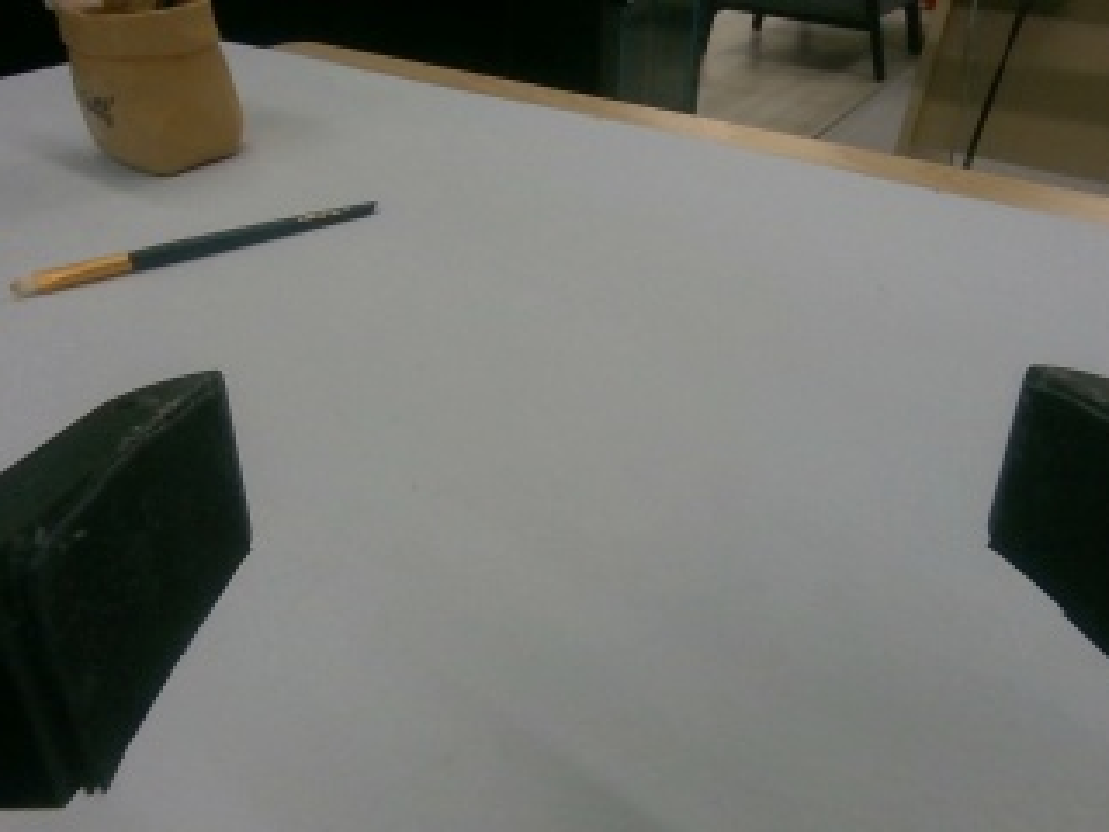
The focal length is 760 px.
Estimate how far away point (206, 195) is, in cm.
37.6
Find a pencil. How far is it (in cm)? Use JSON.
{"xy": [57, 279], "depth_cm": 30.0}
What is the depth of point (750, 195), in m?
0.377
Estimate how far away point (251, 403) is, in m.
0.246
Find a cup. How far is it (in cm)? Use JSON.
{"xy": [150, 67], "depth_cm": 36.4}
